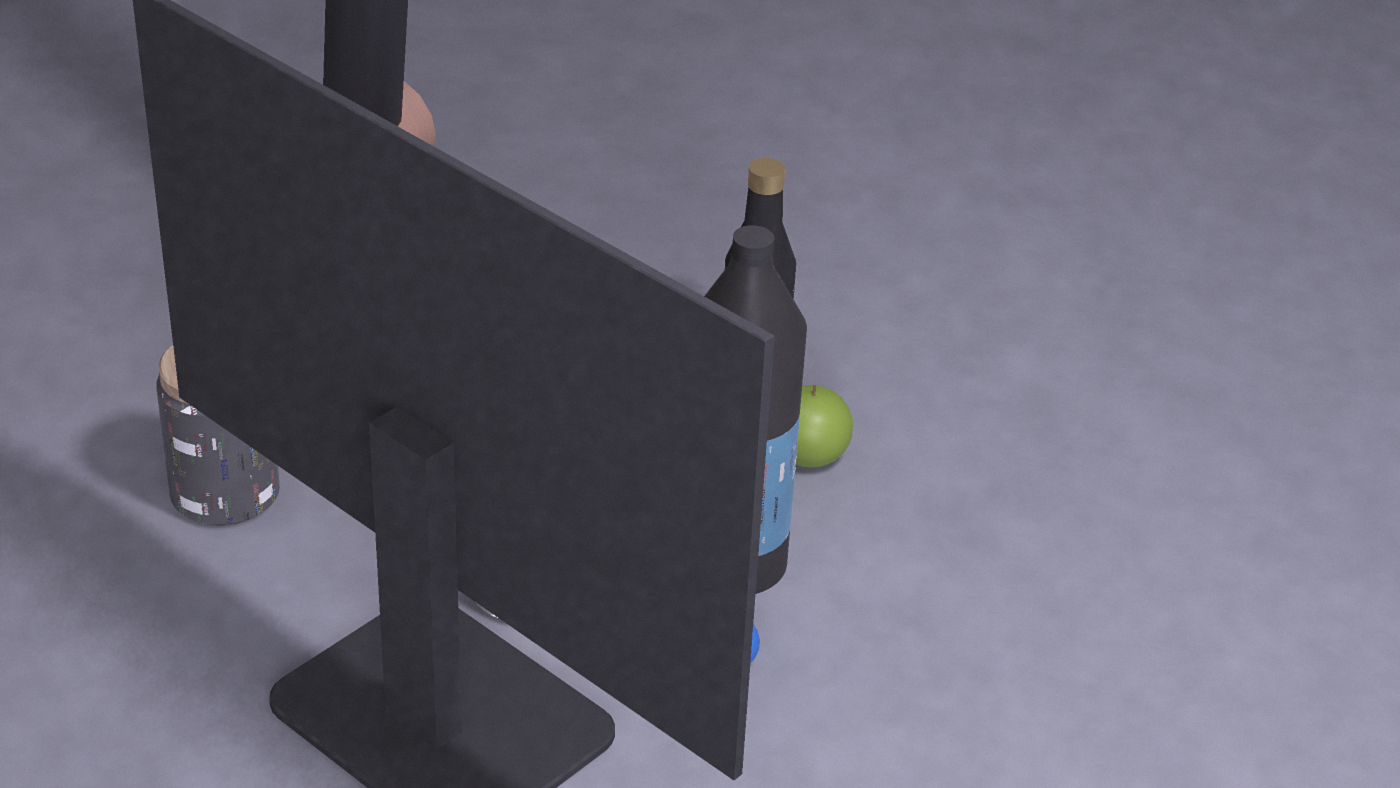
(1) Give me the range from the camera to the monitor @ (461, 425). Use feet. Format: JSON
Solution: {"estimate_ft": 5.1}
(2) Give me the range from the camera to point (229, 406). Use feet. Format: JSON
Solution: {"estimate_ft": 5.8}
(3) Give me the range from the camera to point (537, 761). Use feet. Format: JSON
Solution: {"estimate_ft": 5.6}
(4) Give me the range from the camera to point (42, 483). Use feet. Format: JSON
Solution: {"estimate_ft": 6.4}
(5) Give me the range from the camera to point (377, 696). Use feet. Format: JSON
Solution: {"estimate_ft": 5.8}
(6) Give me the range from the camera to point (73, 241). Use feet. Format: JSON
Solution: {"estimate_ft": 7.3}
(7) the depth at point (385, 633)? Use feet. Format: JSON
Solution: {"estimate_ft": 5.5}
(8) Kindly provide the distance between point (42, 483) and the monitor @ (461, 425). Use feet. Format: JSON
Solution: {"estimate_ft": 1.8}
